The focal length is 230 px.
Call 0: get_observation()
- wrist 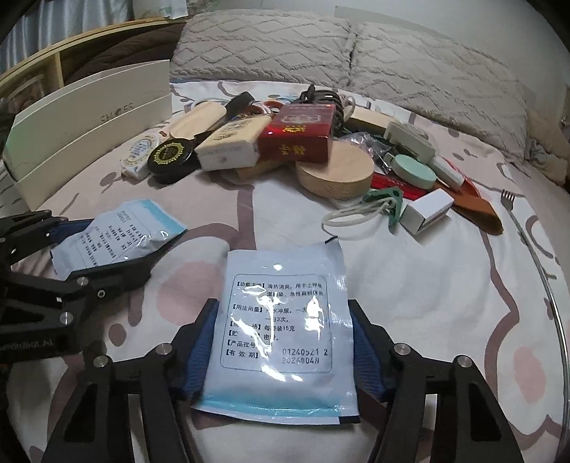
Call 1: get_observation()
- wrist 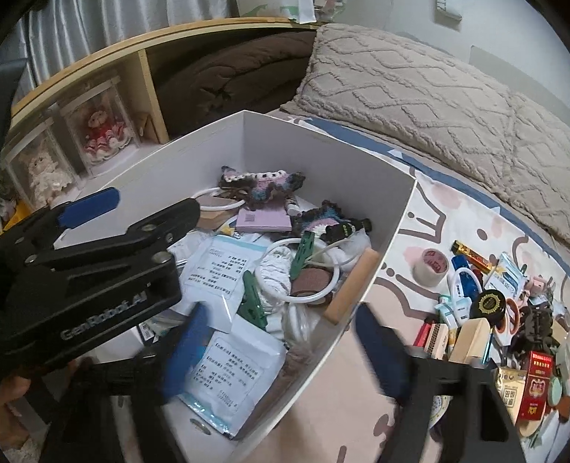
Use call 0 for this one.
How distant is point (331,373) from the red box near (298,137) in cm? 15.5 centimetres
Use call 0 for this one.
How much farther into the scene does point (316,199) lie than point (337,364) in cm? 9.3 centimetres
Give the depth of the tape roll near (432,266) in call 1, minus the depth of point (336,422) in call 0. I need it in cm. 18.4 centimetres
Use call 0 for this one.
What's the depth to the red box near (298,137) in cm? 16.6 centimetres
